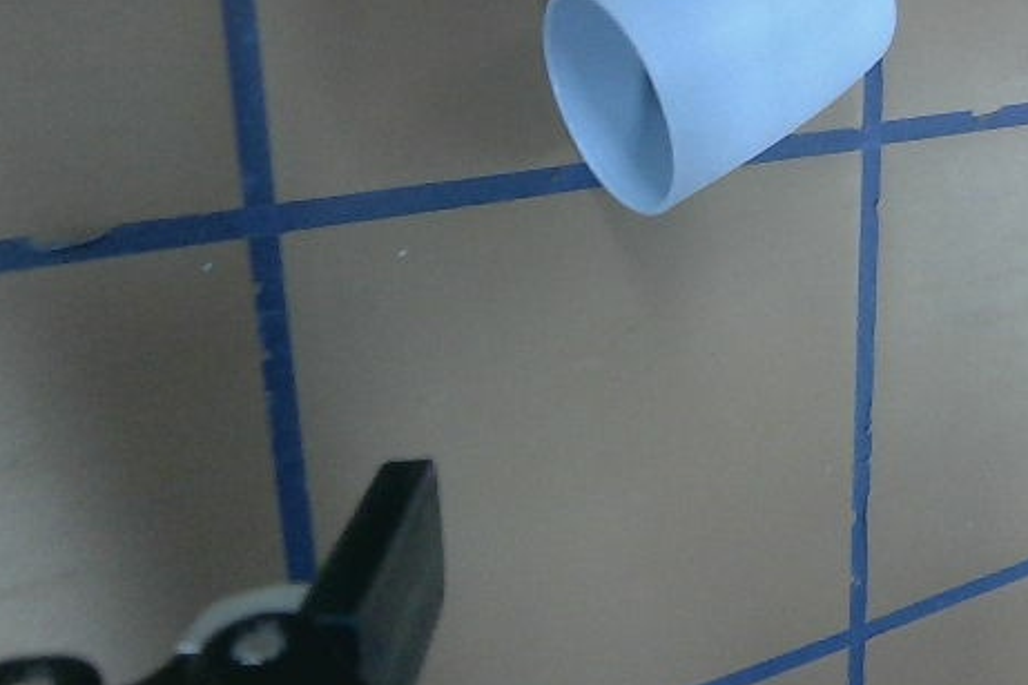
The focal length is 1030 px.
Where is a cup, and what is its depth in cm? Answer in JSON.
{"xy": [694, 54], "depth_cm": 29.6}
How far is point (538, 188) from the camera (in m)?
0.337
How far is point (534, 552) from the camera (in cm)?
35.8
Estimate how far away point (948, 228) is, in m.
0.443
